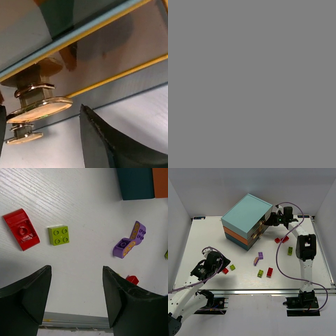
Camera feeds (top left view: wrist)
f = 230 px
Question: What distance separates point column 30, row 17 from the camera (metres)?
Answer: about 0.065m

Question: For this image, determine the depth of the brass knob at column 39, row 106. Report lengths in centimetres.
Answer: about 12.1cm

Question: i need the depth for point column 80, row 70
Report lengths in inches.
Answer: about 4.7in

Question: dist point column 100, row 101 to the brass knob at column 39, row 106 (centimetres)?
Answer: about 9.8cm

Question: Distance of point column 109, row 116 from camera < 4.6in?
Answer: no

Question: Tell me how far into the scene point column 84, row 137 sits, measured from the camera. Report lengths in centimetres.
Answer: about 13.6cm

